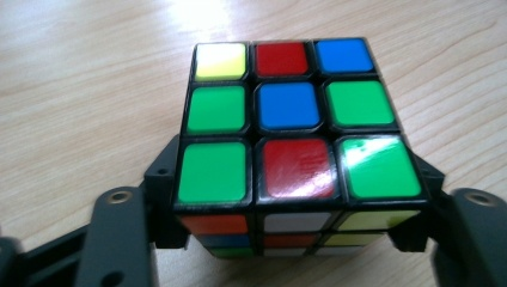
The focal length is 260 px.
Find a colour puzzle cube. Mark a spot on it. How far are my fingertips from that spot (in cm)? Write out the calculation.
Where the fingertips would meet: pixel (276, 158), depth: about 11.2 cm
Colour puzzle cube: pixel (300, 182), depth: about 5.6 cm
Forward = object depth - fingertip depth = 5.6 - 11.2 = -5.6 cm
Right of the fingertips: about 0.0 cm
Down from the fingertips: about 0.2 cm
Straight-line distance = sqrt(forward^2 + right^2 + down^2) = sqrt((-5.6)^2 + 0.0^2 + 0.2^2) = 5.6 cm
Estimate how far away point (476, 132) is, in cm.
12.6
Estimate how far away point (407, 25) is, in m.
0.173
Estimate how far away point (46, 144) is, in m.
0.137
